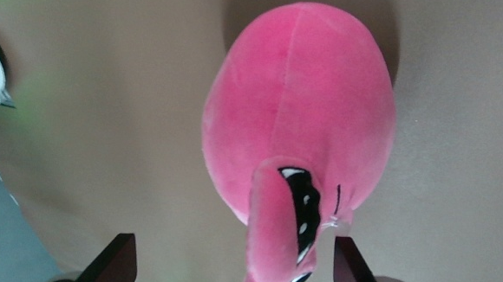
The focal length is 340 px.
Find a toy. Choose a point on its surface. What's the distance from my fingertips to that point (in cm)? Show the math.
Where the fingertips would meet: at (235, 256), depth ≈ 16.4 cm
Toy: at (297, 118), depth ≈ 18.9 cm
Forward = object depth - fingertip depth = 18.9 - 16.4 = 2.5 cm
Right of the fingertips ≈ 3.3 cm
Down from the fingertips ≈ -6.8 cm
Distance = √(forward² + right² + down²) = √(2.5² + 3.3² + (-6.8)²) = 8.0 cm
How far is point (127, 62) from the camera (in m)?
0.38
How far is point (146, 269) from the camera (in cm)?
71.1
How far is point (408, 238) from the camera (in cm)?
36.5
